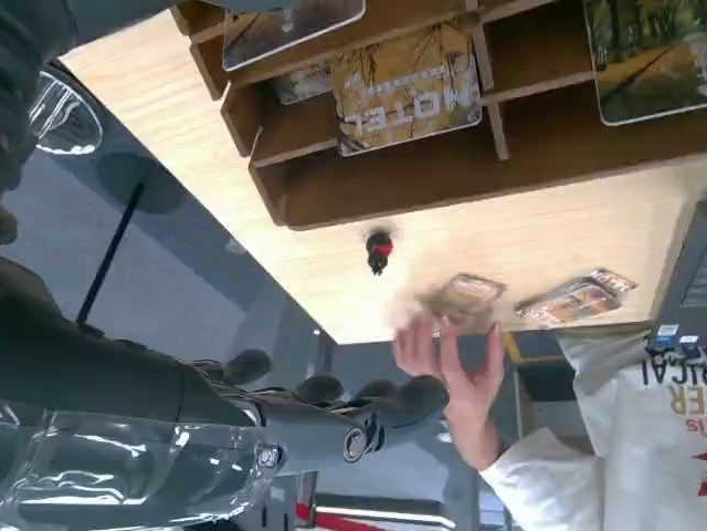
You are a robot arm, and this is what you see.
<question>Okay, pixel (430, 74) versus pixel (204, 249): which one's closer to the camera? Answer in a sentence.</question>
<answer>In this photo, of pixel (430, 74) and pixel (204, 249), the one closer to the camera is pixel (430, 74).</answer>
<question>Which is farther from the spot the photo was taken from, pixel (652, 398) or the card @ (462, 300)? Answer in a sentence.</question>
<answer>Of pixel (652, 398) and the card @ (462, 300), the more distant from the viewpoint is pixel (652, 398).</answer>
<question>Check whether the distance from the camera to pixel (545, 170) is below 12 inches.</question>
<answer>yep</answer>
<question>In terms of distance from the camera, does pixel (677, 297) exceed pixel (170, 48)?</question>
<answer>yep</answer>
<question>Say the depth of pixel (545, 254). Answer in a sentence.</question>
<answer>From the viewpoint of this photo, pixel (545, 254) is 17.1 inches away.</answer>
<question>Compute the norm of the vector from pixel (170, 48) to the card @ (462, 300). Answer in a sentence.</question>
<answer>As the crow flies, pixel (170, 48) to the card @ (462, 300) is 14.2 inches.</answer>
